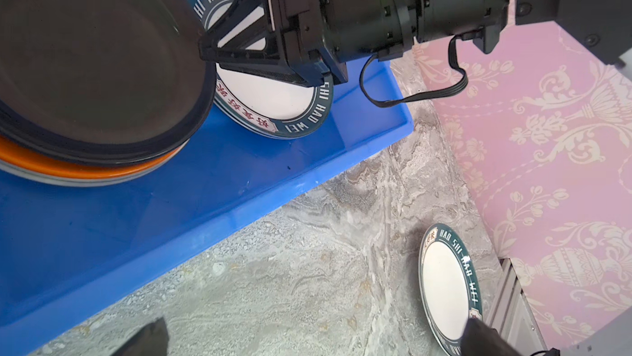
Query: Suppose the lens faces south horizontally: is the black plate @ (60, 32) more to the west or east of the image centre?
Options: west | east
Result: east
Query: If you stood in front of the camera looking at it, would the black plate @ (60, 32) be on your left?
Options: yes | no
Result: no
